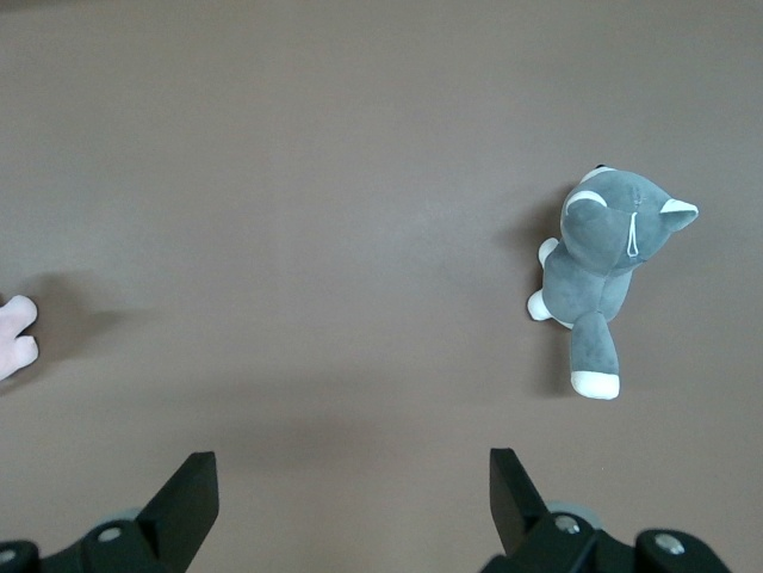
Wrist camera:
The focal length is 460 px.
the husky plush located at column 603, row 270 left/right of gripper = right
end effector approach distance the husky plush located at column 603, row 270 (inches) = 14.1
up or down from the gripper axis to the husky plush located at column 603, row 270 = up
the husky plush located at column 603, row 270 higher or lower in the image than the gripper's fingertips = higher
